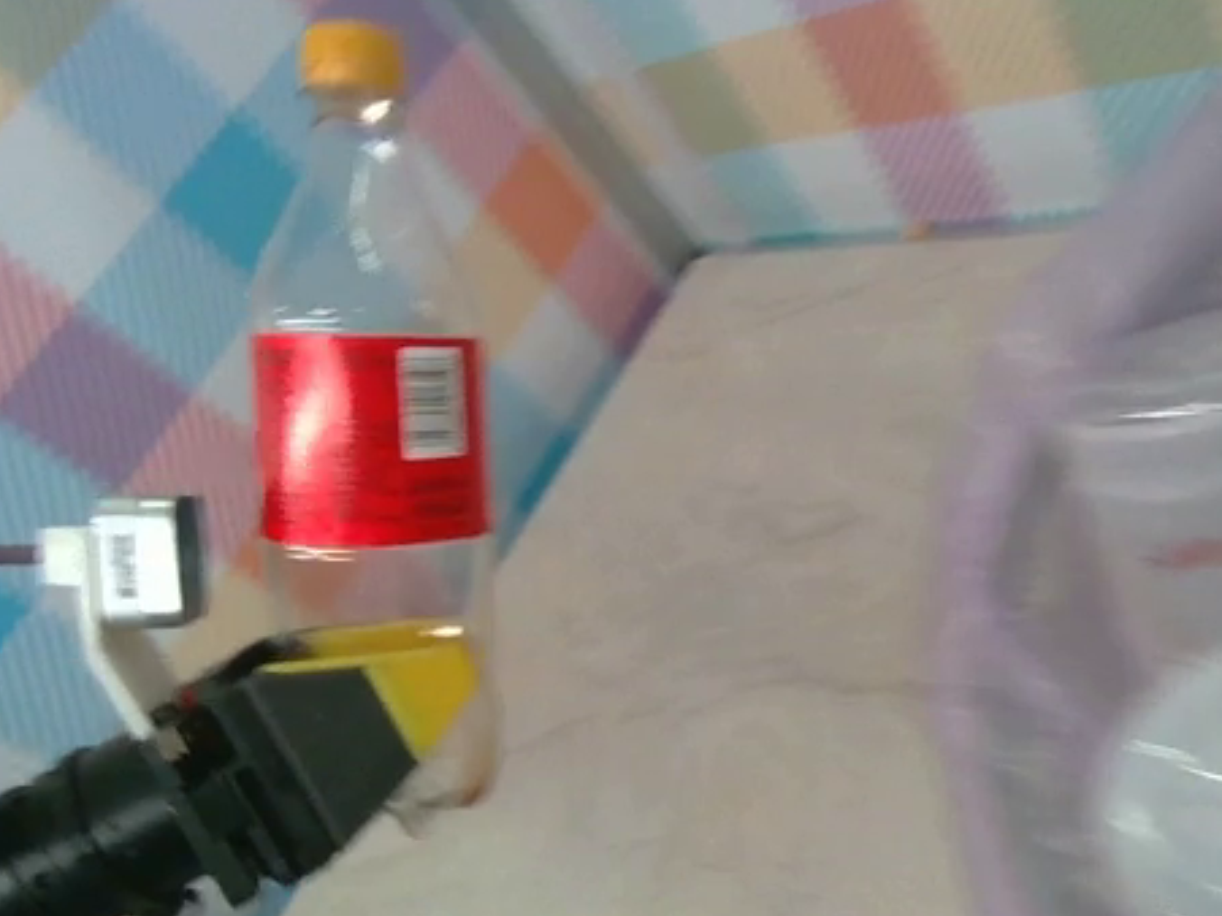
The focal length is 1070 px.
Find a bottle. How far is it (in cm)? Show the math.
Pixel: (369, 359)
Endpoints: (258, 431), (483, 419)
Size in pixels = √((483 − 258)² + (431 − 419)²) = 225 px
Actual size ≈ 6.7 cm
Depth = focal length × actual size / size in pixels = 1070 × 6.7 / 225 = 31.9 cm
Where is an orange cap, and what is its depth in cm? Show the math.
Pixel: (345, 52)
Endpoints: (302, 51), (402, 59)
Size in pixels = √((402 − 302)² + (59 − 51)²) = 100 px
Actual size ≈ 2.8 cm
Depth = focal length × actual size / size in pixels = 1070 × 2.8 / 100 = 30.0 cm
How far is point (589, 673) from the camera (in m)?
0.736
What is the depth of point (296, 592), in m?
0.331
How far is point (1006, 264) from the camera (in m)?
0.719
